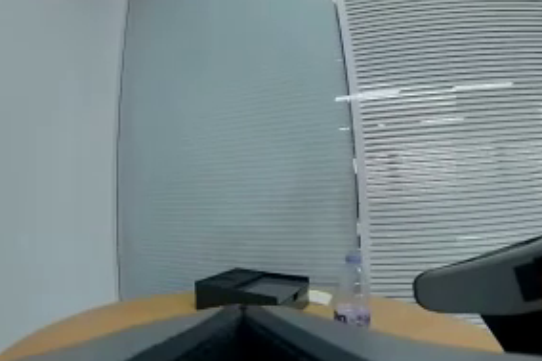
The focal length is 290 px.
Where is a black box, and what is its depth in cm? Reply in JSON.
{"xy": [224, 285], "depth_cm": 74.7}
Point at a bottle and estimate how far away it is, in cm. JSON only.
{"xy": [350, 306], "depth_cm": 49.1}
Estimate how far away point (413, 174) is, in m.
0.891
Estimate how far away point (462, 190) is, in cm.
82.3
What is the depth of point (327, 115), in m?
1.025
